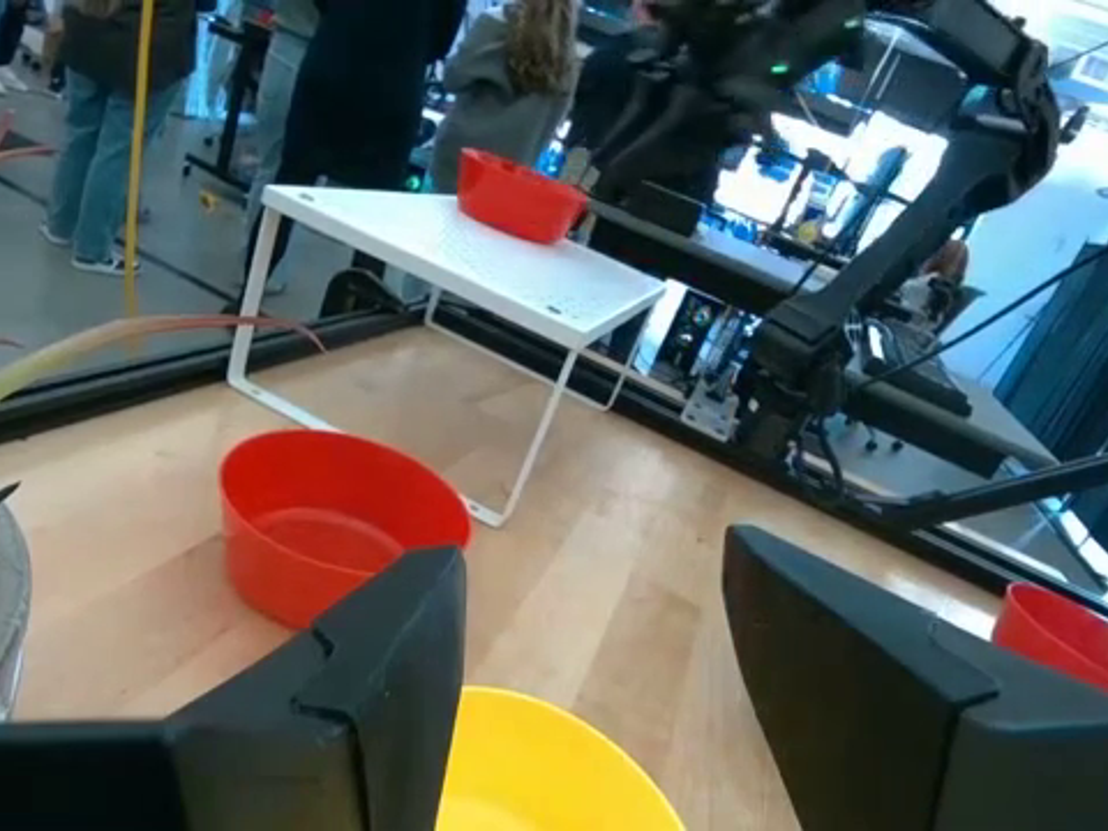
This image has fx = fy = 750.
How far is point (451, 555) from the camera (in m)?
0.096
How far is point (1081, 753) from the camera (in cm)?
4.6
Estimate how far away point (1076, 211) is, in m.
3.446
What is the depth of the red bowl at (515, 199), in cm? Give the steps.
True size ≈ 10.3 cm
Opposite edges: (459, 175), (572, 224)
Apparent size = √((572 - 459)² + (224 - 175)²) = 123 px
Depth = focal length × true size / apparent size = 750 × 10.3 / 123 = 62.8 cm
